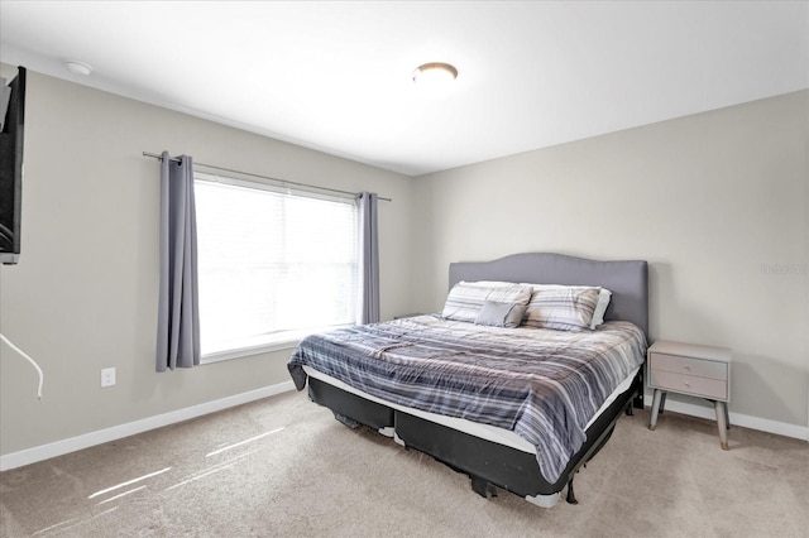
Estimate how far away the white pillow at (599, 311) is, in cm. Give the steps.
Opposite edges: (606, 288), (595, 329)
True size ≈ 35.2 cm
Size in pixels = √((606 - 595)² + (329 - 288)²) = 42 px
Focal length ≈ 370 px
Depth = focal length × true size / size in pixels = 370 × 35.2 / 42 = 310.1 cm
